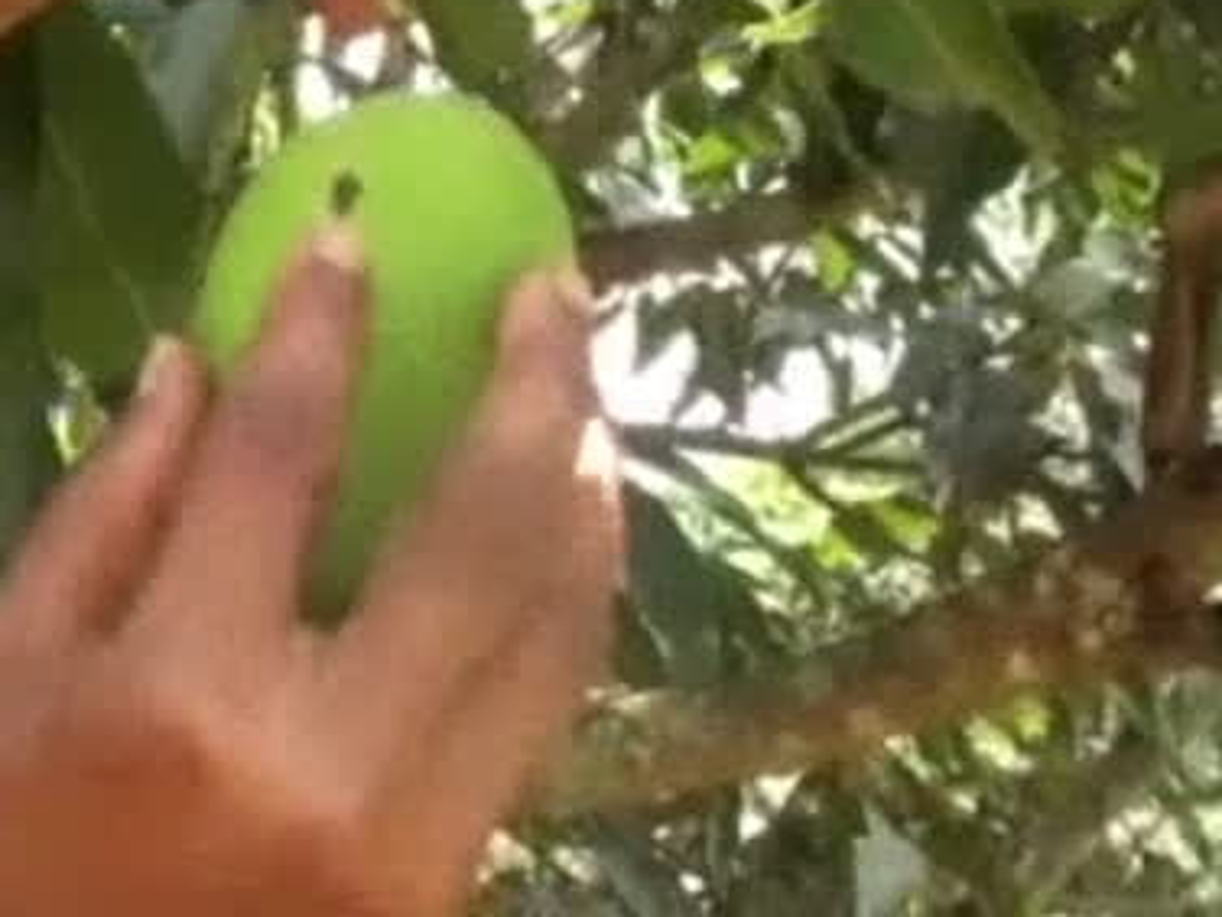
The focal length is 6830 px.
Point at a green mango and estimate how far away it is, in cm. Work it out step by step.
Pixel: (420, 284)
Opposite edges: (329, 616), (427, 95)
Apparent size = √((427 − 329)² + (616 − 95)²) = 530 px
Actual size ≈ 11.4 cm
Distance from the camera = focal length × actual size / apparent size = 6830 × 11.4 / 530 = 146.9 cm
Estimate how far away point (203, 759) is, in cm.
140.5
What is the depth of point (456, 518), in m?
1.434
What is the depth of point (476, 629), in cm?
142.9
